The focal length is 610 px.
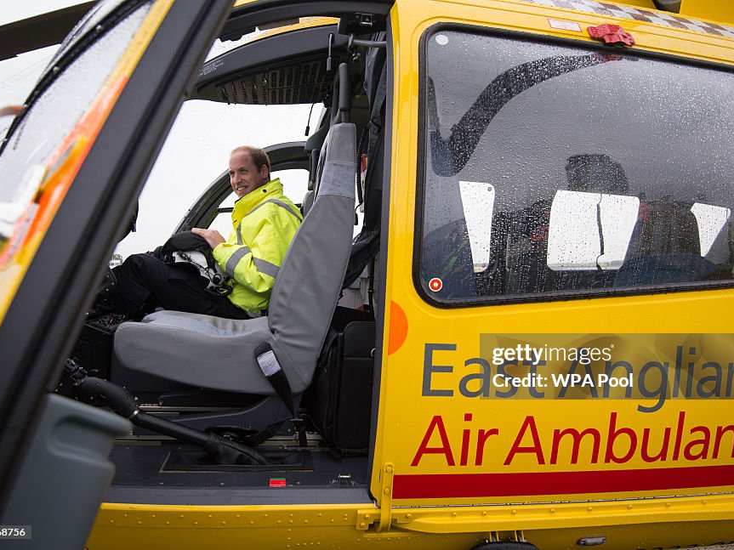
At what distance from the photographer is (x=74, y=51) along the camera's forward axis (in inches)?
49.4

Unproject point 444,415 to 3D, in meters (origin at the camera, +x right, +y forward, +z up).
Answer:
(0.23, 1.81, -0.42)

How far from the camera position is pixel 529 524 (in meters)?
1.85

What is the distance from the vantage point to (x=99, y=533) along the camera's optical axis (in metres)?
1.76

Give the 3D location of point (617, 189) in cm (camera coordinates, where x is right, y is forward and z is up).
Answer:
(81, 194, 28)

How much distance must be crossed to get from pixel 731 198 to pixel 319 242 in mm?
1424

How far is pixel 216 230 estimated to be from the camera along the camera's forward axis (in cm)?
292

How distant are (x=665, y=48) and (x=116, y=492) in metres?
2.24

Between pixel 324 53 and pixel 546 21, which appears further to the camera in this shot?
pixel 324 53

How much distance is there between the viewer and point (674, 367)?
190 cm

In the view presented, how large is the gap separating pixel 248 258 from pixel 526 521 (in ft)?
4.85

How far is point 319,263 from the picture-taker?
219 cm

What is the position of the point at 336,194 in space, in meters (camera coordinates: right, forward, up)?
(-0.11, 2.18, 0.29)

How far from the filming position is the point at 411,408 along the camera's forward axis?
1.80 m

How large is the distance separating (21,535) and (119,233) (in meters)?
0.45

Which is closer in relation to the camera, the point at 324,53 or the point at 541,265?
the point at 541,265

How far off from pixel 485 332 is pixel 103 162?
121cm

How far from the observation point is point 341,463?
219cm

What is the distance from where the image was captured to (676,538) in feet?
6.64

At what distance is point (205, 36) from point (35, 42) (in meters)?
1.46

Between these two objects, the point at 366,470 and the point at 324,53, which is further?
the point at 324,53
